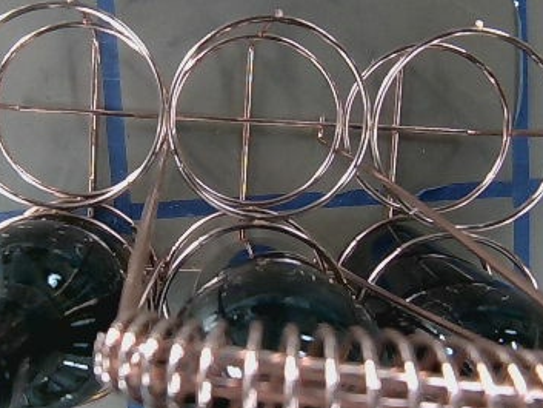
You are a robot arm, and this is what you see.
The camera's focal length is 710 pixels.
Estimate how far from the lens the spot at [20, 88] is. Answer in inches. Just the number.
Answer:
15.7
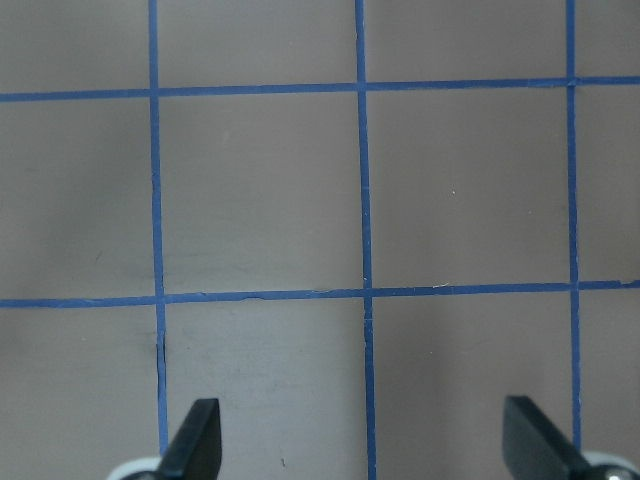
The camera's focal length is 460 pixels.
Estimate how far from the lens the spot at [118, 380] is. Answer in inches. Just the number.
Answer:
21.1
